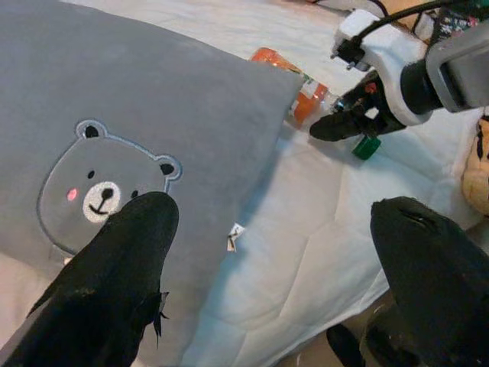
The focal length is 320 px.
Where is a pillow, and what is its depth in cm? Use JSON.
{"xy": [121, 108], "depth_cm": 21.5}
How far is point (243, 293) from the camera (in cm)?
29.5
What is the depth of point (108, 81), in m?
0.223
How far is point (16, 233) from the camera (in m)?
0.197
